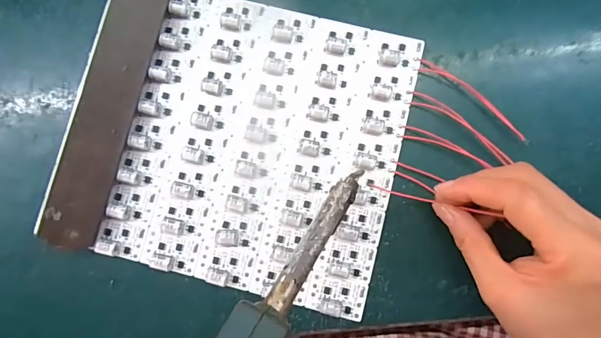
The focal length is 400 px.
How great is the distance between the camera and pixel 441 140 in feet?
0.91

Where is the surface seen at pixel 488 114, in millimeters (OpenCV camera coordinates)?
(135, -39, 279)

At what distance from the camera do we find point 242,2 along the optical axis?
0.964 feet

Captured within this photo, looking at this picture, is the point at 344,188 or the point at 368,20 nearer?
the point at 344,188

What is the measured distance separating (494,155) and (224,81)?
0.20m

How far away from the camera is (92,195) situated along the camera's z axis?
0.27 meters

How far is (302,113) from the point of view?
28.6cm

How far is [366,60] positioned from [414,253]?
0.14 m

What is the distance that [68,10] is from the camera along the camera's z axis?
29.9 cm

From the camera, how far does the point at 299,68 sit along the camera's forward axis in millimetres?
288

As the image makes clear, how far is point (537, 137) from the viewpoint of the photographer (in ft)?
0.90

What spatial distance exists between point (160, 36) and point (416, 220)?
22.3cm

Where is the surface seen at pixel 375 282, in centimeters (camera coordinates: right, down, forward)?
(5.2, 7.7, 27.6)

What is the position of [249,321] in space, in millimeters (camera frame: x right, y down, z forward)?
(-22, 66, 178)

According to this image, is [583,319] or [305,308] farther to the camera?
[305,308]

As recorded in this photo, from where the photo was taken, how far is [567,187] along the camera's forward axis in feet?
0.89

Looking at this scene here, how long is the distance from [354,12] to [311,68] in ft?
0.18

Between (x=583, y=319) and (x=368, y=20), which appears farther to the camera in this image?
(x=368, y=20)

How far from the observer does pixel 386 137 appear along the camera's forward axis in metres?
0.28

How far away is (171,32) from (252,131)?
0.10m

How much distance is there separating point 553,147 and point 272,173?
199mm
